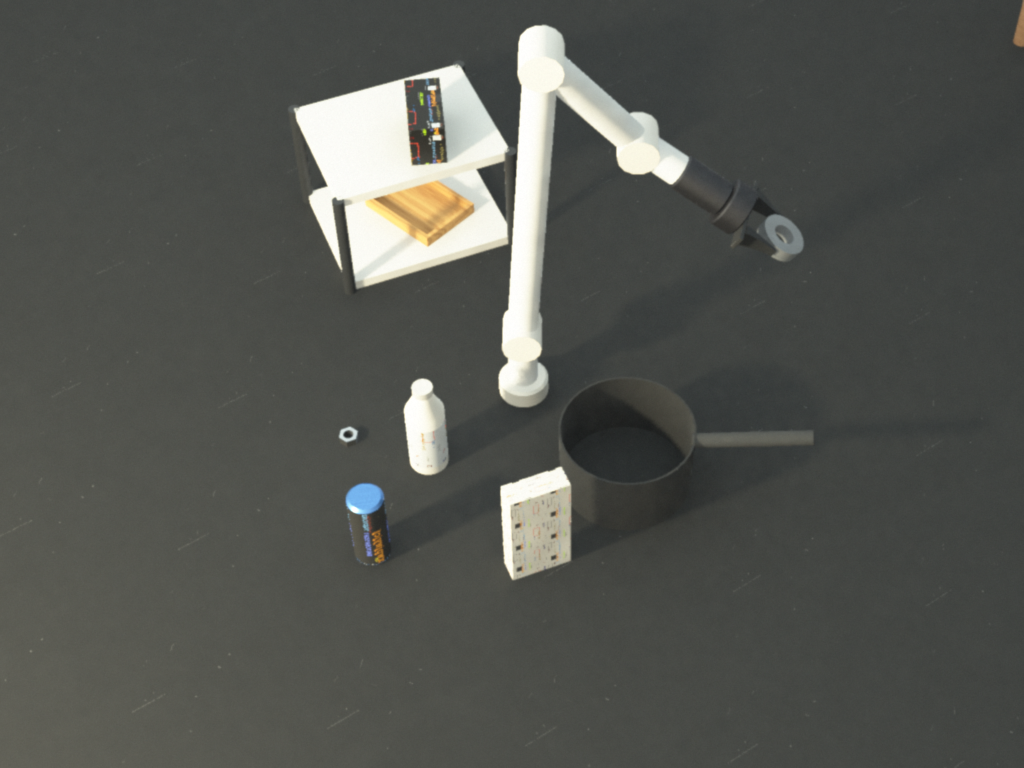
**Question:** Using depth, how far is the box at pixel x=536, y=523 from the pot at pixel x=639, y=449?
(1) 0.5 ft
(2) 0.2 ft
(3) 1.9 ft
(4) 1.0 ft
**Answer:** 4

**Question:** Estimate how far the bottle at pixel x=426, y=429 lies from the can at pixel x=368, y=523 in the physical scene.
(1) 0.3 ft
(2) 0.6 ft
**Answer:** 2

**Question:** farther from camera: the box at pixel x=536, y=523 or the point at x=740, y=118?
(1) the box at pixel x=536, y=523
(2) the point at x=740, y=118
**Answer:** 2

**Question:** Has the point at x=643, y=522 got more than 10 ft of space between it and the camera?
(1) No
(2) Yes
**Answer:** 1

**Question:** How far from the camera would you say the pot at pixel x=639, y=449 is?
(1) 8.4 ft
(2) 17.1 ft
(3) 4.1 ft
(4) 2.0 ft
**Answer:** 1

